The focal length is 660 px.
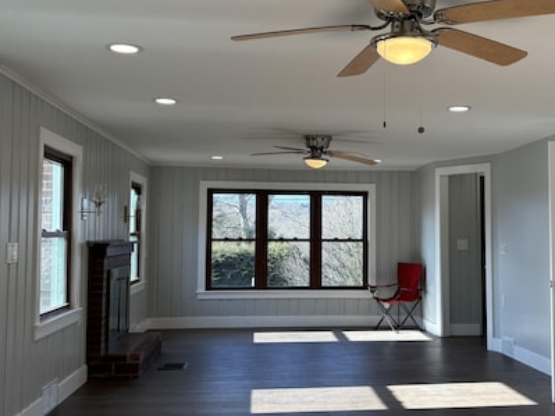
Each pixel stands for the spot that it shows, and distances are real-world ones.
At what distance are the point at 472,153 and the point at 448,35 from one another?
5.41m

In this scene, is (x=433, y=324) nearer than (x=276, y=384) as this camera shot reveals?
No

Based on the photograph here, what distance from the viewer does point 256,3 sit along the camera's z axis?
9.32ft

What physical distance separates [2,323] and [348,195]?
20.5 ft

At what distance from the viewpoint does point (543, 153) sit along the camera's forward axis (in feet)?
20.6

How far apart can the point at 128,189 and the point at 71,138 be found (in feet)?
7.75

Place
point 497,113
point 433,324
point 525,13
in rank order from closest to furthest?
point 525,13, point 497,113, point 433,324

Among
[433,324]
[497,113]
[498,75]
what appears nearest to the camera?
[498,75]

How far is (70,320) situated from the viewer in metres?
5.57

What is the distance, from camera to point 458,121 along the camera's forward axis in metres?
5.59

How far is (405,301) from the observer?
907 centimetres

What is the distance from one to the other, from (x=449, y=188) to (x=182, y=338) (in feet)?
13.0

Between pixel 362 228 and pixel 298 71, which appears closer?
pixel 298 71

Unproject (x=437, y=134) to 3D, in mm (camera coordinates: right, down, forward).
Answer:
(1570, -724, 6332)

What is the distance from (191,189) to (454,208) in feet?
12.2

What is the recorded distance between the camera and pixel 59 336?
535 cm

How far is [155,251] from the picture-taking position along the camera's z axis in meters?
9.50

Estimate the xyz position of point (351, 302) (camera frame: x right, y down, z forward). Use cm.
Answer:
(108, 138, 957)

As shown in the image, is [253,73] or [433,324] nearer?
[253,73]

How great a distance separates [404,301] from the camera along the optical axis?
9.06m

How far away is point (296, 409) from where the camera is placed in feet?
16.4

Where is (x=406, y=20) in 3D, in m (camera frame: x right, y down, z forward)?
(0.49, -0.71, 2.45)

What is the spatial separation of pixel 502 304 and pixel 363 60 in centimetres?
522
